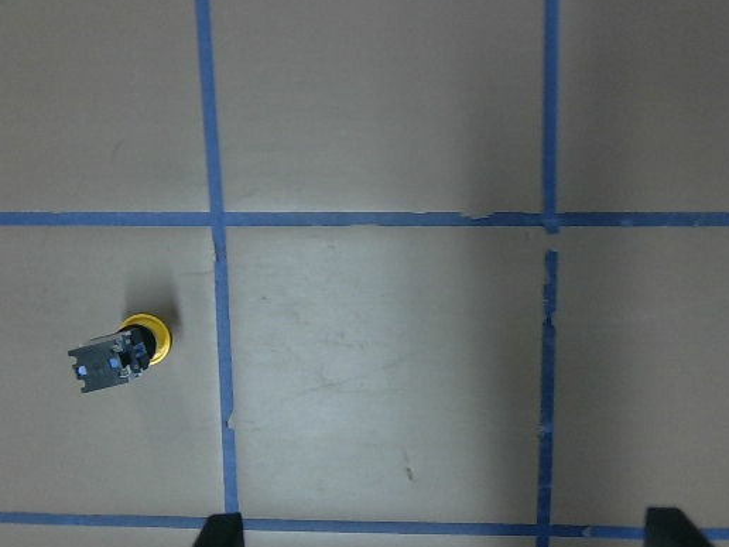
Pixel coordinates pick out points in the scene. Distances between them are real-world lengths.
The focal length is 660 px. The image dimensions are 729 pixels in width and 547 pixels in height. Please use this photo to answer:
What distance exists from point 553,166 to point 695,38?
126 millimetres

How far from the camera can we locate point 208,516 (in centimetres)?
51.8

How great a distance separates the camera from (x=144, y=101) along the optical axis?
476mm

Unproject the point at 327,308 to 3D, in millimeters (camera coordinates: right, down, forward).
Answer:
(-28, 26, 486)

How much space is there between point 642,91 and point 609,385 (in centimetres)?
21.1

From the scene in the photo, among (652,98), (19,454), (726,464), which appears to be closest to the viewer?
(652,98)

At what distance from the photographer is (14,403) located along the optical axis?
51.6 centimetres

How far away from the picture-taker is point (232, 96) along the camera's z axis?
0.470 m

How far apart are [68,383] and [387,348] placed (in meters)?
0.248

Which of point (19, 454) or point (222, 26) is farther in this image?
point (19, 454)

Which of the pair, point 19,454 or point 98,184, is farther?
point 19,454

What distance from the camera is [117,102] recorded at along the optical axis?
18.79 inches

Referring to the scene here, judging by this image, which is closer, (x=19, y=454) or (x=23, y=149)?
(x=23, y=149)

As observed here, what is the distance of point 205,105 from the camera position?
0.473 metres

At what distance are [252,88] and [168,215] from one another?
0.362 feet

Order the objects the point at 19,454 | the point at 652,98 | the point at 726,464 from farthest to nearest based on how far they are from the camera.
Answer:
1. the point at 19,454
2. the point at 726,464
3. the point at 652,98

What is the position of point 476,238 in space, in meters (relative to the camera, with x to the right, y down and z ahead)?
(0.081, -0.025, 0.470)

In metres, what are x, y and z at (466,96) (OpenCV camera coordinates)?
(0.071, -0.123, 0.457)

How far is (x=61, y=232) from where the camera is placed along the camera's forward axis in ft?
1.620

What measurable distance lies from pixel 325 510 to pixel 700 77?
418mm

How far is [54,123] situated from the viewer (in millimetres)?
483

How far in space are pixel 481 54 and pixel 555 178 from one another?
0.101 metres

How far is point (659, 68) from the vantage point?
17.51 inches
